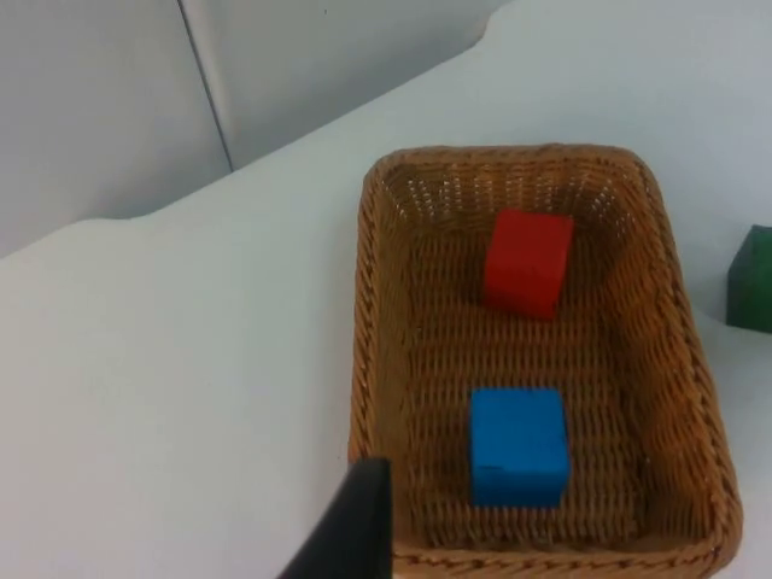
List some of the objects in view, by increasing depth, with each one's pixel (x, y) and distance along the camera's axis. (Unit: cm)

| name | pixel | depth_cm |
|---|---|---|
| blue cube | [520, 457] | 38.4 |
| brown wicker basket | [653, 491] | 41.9 |
| red cube | [526, 257] | 46.0 |

